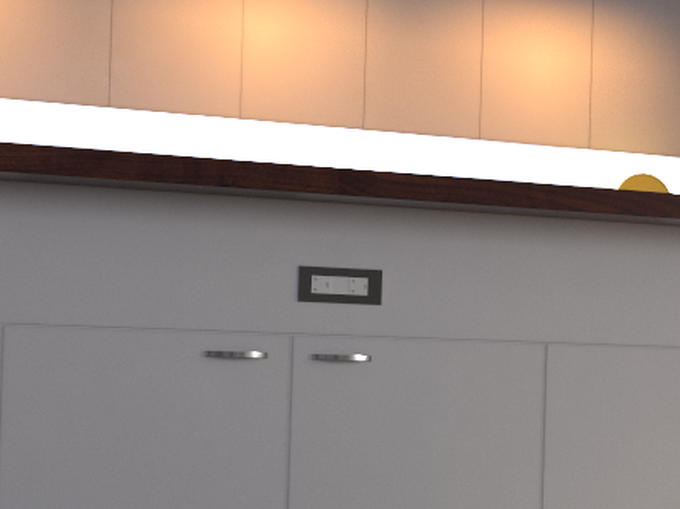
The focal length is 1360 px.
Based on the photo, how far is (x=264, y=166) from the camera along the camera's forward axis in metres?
2.47

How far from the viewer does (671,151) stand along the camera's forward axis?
5.73 m

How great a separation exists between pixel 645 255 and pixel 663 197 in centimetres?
16

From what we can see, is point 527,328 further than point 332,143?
No

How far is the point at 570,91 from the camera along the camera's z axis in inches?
222

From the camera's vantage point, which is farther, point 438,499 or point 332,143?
point 332,143

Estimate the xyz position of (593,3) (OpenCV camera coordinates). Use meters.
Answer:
(1.06, -1.05, 5.70)

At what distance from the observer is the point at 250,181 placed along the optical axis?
2461 millimetres

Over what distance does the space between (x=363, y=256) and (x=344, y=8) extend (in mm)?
2976

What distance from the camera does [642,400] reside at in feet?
8.98

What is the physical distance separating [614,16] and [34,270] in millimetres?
3795

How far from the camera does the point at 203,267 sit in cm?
255

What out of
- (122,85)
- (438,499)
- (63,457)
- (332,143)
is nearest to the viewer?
(63,457)

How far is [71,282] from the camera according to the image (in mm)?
2489

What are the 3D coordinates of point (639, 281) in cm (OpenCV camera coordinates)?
(61, 5, 276)

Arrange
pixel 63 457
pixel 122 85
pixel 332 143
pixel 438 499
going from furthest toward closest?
1. pixel 332 143
2. pixel 122 85
3. pixel 438 499
4. pixel 63 457

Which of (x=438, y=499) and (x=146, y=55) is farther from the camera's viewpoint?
(x=146, y=55)

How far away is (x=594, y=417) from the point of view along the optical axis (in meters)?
2.71

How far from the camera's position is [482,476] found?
8.68 feet

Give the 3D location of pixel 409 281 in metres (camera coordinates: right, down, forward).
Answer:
(0.13, 0.05, 2.64)

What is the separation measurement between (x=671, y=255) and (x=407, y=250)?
57 centimetres

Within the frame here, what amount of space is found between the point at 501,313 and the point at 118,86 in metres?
2.86

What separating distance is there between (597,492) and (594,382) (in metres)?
0.23
